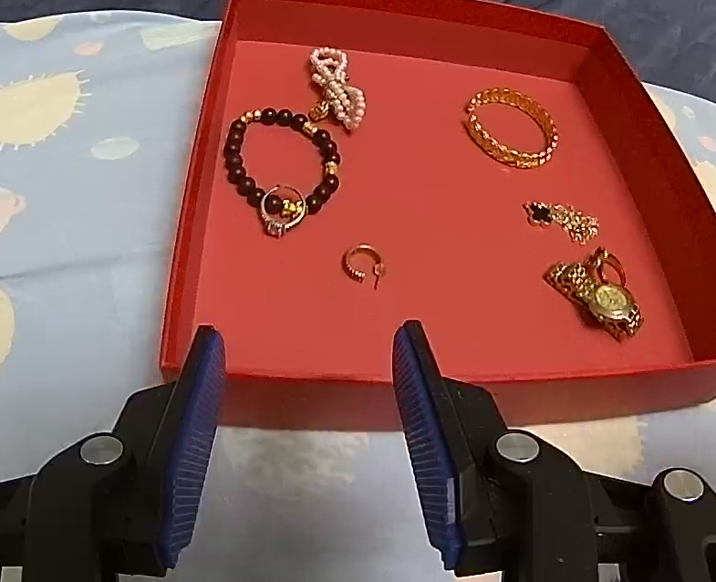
> Tell me the distance from the viewpoint to the spot at pixel (x=386, y=64). Report lengths in cm. Digits only.
32.6
> Tell me the distance from the viewpoint to the spot at pixel (x=705, y=427). Report lengths in cm. Digits only.
23.2
> Tell me the distance from the viewpoint to the spot at pixel (x=393, y=537). Report lengths in cm. Digits only.
18.4
> Tell me the distance from the viewpoint to the spot at pixel (x=502, y=259). Report lengths in cm. Digits only.
26.1
> Tell me the distance from the viewpoint to the spot at pixel (x=107, y=182). Report lengths in cm. Digits only.
23.7
> Tell me the distance from the viewpoint to the spot at pixel (x=488, y=53). Report lengths in cm. Digits only.
33.4
